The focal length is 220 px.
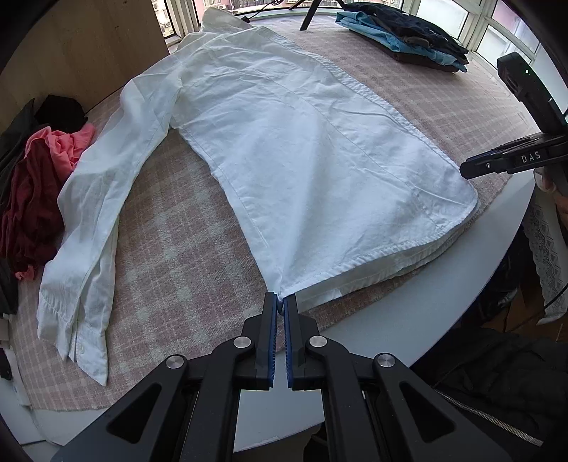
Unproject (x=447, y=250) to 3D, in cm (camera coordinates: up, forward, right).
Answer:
(-1.0, 17.5, 17.1)

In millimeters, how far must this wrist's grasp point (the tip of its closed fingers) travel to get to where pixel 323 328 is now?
56

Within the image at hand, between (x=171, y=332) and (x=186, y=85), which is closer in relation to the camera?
(x=171, y=332)

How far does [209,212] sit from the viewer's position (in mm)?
189

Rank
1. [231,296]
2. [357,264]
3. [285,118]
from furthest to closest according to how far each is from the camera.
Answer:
[285,118]
[231,296]
[357,264]

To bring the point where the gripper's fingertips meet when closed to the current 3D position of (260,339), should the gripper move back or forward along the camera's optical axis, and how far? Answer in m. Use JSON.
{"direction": "back", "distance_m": 0.051}

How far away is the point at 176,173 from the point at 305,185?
0.451 feet

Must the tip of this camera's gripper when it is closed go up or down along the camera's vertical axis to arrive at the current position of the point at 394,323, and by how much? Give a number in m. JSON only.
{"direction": "down", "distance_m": 0.035}

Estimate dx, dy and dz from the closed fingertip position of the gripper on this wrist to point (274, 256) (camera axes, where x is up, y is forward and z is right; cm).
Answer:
(2.4, 1.4, -0.4)

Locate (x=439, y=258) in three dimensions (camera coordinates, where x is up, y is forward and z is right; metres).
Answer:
(-0.018, 0.173, 0.157)

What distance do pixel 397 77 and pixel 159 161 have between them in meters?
0.41

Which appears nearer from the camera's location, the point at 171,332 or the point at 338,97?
the point at 171,332

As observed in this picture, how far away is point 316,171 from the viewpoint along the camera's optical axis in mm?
171

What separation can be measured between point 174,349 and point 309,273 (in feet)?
0.43

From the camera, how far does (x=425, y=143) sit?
0.655 ft

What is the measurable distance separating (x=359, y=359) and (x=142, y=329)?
18.1 centimetres

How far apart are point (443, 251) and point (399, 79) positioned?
0.32 metres

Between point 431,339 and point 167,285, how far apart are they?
0.24 meters

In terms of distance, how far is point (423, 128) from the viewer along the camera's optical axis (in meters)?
0.23

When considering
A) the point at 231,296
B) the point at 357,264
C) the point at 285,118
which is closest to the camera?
the point at 357,264

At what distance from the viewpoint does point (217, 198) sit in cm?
19.2

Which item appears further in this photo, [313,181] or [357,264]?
[313,181]

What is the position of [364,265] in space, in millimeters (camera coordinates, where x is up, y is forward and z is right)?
(-17, 142, 57)

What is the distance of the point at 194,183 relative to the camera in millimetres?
198

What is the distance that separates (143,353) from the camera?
150mm

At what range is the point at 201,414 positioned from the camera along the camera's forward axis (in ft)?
0.13

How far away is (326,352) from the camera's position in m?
0.07
